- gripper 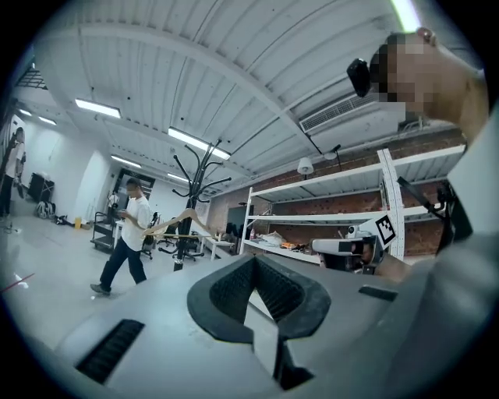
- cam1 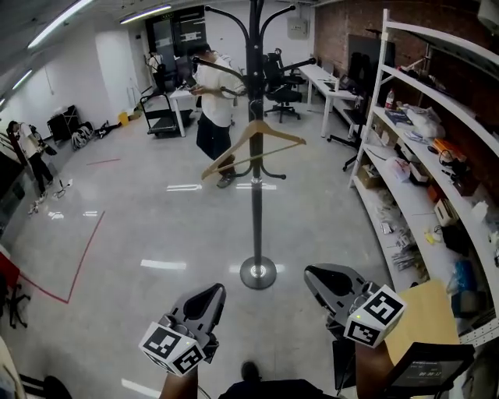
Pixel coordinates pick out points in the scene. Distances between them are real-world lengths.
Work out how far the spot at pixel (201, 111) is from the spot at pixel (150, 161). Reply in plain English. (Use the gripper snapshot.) About 3.34 m.
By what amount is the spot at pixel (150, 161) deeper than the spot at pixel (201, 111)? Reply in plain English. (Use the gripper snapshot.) It's 1.80 m farther away.
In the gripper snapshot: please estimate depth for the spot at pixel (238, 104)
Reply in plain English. Depth: 1.46 m.
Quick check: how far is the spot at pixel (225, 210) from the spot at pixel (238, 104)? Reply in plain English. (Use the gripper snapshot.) Looks like 3.44 m.
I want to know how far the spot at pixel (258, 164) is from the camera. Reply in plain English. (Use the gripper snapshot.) It's roughly 3.06 m from the lens.
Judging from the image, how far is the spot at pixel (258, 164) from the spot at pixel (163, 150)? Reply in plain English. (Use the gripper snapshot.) Roughly 2.81 m in a straight line.
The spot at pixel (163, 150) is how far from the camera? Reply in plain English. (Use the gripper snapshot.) Its depth is about 2.84 m.
